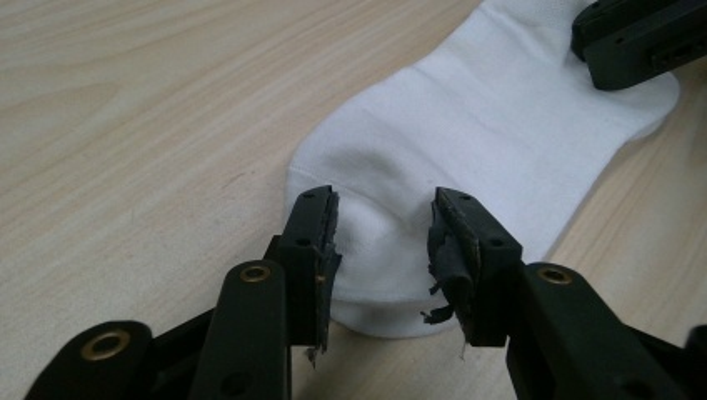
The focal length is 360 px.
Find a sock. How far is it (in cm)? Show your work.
Position in the image: (466, 125)
Edges: (406, 69), (546, 253)
Size in the image = sqrt((546 - 406)^2 + (253 - 69)^2) = 231 px
True size: about 8.3 cm
Distance = focal length * true size / size in the image = 360 * 8.3 / 231 = 12.9 cm
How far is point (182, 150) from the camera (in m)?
0.12
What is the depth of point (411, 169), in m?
0.11
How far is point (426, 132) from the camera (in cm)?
12.4
